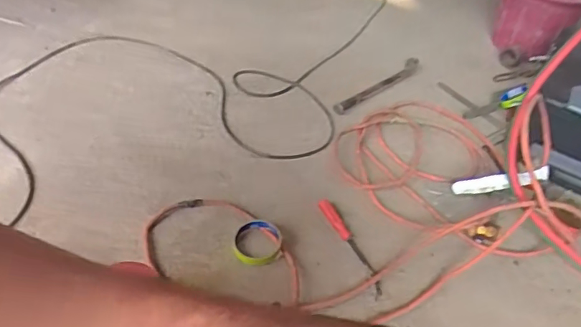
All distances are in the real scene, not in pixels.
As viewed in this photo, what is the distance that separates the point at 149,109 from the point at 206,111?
0.13 m

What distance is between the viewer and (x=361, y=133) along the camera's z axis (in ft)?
3.75

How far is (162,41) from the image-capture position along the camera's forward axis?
1.32 metres

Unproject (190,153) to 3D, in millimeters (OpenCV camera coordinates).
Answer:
(-210, -20, 1040)

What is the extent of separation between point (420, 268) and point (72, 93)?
2.636 feet

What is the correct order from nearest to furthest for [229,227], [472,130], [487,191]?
[229,227]
[487,191]
[472,130]

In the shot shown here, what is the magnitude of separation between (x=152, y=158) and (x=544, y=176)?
76.9 cm

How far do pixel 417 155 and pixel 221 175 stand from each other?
434 millimetres

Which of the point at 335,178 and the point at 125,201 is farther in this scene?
the point at 335,178

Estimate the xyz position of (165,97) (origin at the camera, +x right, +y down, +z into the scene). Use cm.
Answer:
(-28.3, -15.0, 112.3)

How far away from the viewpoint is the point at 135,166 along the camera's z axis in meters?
1.01

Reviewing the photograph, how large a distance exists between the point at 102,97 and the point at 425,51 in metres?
0.93

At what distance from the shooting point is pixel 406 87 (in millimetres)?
1341

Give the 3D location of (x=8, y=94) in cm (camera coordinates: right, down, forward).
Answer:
(-57.5, -14.1, 101.2)

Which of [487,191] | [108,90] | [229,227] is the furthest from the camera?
[108,90]

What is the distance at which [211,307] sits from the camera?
0.24 metres

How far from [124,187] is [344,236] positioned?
430mm

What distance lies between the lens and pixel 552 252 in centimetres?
96.2

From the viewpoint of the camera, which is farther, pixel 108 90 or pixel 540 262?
pixel 108 90

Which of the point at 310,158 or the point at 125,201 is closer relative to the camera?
the point at 125,201

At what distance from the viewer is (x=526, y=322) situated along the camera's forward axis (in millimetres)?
866

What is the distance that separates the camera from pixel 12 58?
1.09 metres

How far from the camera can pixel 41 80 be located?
106.8 centimetres
